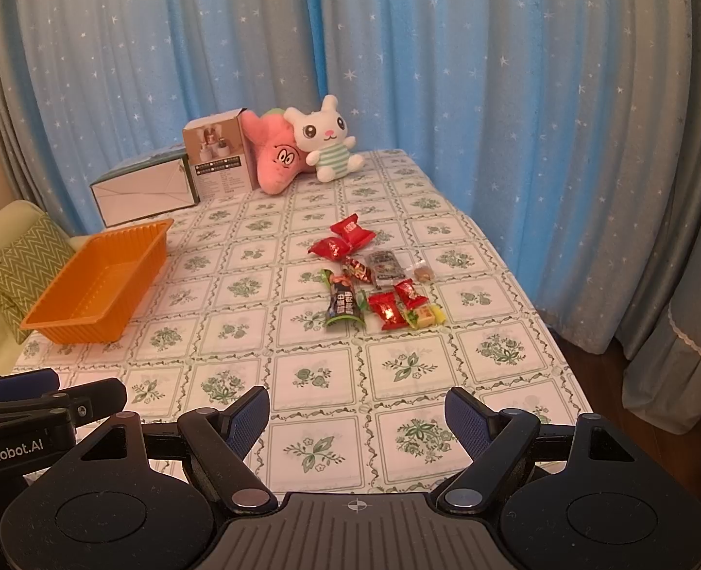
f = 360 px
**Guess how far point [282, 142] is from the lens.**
75.4 centimeters.

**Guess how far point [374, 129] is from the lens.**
91.6 centimeters.

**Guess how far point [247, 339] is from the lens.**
42.3 centimeters.

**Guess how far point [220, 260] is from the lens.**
57.4 centimeters.

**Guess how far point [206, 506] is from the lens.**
5.1 centimeters.

